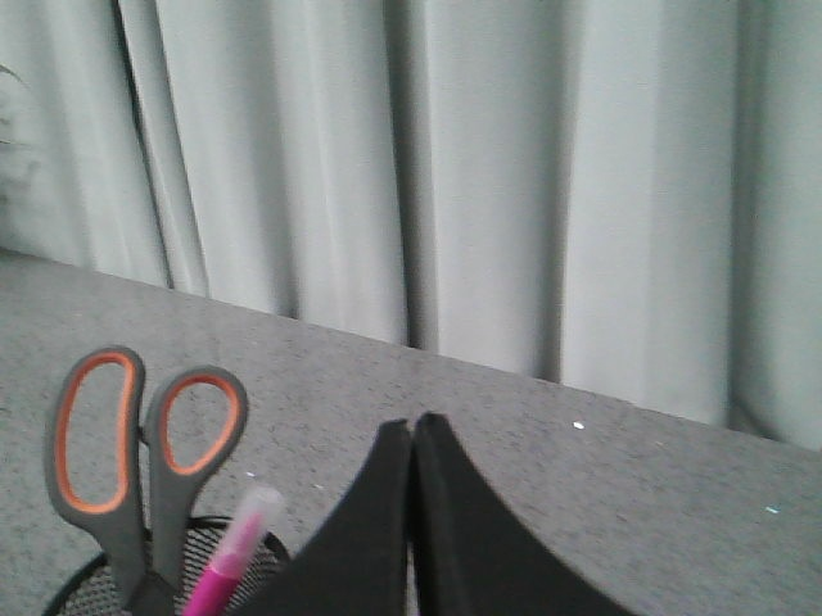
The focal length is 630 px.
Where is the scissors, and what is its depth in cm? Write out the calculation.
Pixel: (147, 584)
Opposite edges: (46, 442), (195, 498)
Size in pixels = sqrt((195 - 46)^2 + (498 - 442)^2) = 159 px
Real size: about 6.0 cm
Depth = focal length * real size / size in pixels = 630 * 6.0 / 159 = 23.8 cm
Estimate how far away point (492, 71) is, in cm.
48.3
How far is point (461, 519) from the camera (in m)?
0.078
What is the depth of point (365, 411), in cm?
51.1
